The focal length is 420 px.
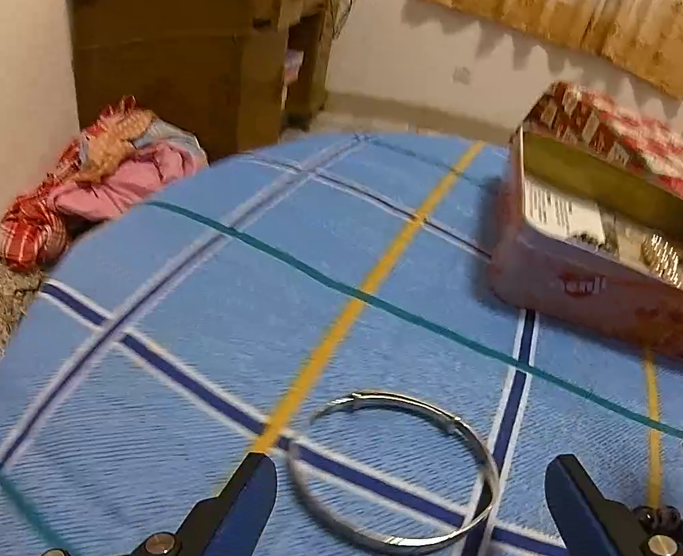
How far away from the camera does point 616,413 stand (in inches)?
6.00

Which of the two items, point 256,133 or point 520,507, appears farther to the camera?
point 256,133

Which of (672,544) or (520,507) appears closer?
(672,544)

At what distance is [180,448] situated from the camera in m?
0.122

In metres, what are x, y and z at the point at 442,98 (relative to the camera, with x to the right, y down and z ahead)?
(0.481, -0.946, 1.977)

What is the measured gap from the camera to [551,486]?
0.301 feet

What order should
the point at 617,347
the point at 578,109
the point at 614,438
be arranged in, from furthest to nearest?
the point at 578,109
the point at 617,347
the point at 614,438

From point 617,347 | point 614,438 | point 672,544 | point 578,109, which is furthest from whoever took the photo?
point 578,109

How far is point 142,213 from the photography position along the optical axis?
21.4 centimetres

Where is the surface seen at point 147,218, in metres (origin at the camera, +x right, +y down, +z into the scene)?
(-0.108, -0.036, 0.211)

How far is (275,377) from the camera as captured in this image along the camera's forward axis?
0.149 m

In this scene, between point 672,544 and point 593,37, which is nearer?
point 672,544

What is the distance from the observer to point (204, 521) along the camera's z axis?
0.073m

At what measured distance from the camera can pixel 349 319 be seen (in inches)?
6.94

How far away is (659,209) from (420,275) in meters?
0.236

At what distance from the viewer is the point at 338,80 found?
2001 millimetres

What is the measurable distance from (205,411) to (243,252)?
0.282 feet

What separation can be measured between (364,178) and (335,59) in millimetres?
1975

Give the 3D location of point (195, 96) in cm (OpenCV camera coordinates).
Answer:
(-39.4, -48.5, 97.6)

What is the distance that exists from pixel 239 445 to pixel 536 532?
10.7 cm

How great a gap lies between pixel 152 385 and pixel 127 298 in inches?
1.92

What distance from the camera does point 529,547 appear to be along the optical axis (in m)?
0.107

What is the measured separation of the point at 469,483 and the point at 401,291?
0.314ft
